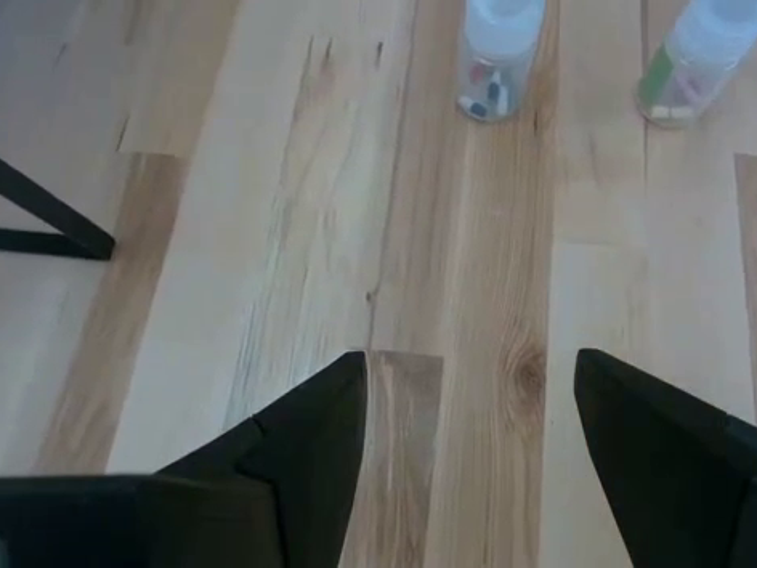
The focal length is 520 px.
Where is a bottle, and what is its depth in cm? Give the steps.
Position in the image: (727, 15)
Opposite edges: (670, 32), (733, 71)
Apparent span = sqrt((733 - 670)**2 + (71 - 32)**2) = 74 px
Real span ~ 3.1 cm
Distance from the camera = focal length * real span / apparent span = 520 * 3.1 / 74 = 21.8 cm
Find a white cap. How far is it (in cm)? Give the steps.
Position in the image: (517, 36)
Opposite edges: (465, 24), (539, 24)
Apparent span = 539 - 465 = 74 px
Real span ~ 3.0 cm
Distance from the camera = focal length * real span / apparent span = 520 * 3.0 / 74 = 21.1 cm
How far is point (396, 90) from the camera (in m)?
0.268
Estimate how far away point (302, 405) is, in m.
0.079
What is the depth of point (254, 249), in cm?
24.1
